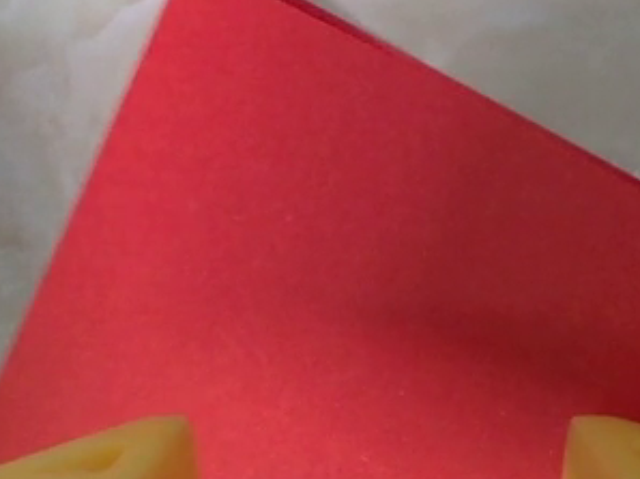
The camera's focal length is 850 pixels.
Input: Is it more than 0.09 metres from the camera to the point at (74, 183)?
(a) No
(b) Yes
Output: b
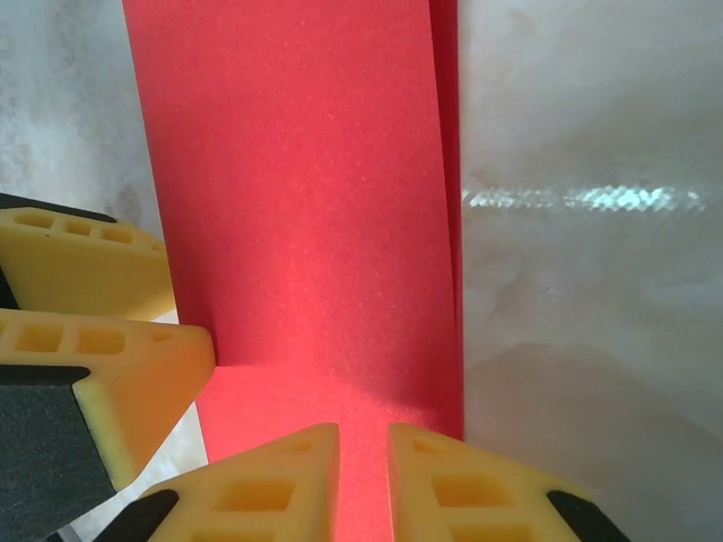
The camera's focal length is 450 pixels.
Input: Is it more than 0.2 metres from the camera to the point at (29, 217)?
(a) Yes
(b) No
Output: b
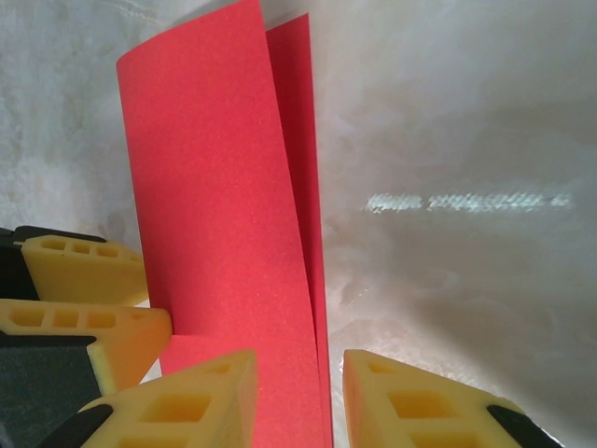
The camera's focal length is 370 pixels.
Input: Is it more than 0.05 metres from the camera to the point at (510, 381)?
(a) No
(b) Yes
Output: b
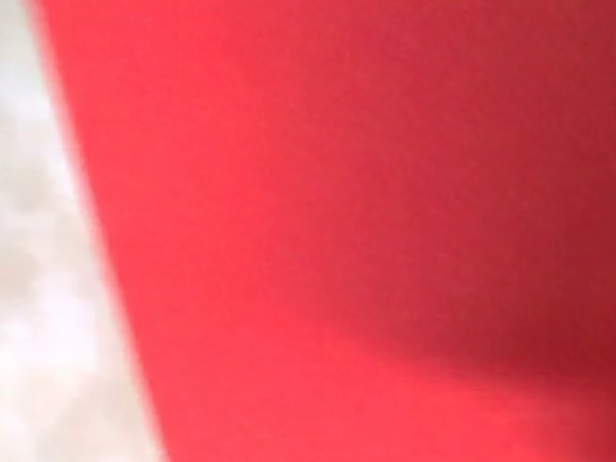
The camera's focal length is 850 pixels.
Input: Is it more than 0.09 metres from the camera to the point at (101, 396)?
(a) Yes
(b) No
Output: a
